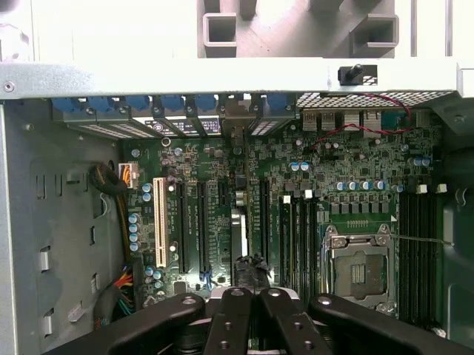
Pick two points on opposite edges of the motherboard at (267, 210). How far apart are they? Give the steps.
Real span: about 27.5 cm
Edges: (127, 206), (399, 215)
Apparent span = sqrt((399 - 127)^2 + (215 - 206)^2) = 272 px
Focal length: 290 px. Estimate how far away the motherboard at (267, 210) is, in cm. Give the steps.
Depth = focal length * real span / apparent span = 290 * 27.5 / 272 = 29.3 cm
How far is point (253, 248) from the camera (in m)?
0.29
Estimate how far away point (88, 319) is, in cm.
21.6
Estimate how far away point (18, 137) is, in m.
0.15
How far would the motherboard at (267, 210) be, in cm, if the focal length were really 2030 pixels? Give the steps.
Depth = focal length * real span / apparent span = 2030 * 27.5 / 272 = 205.2 cm
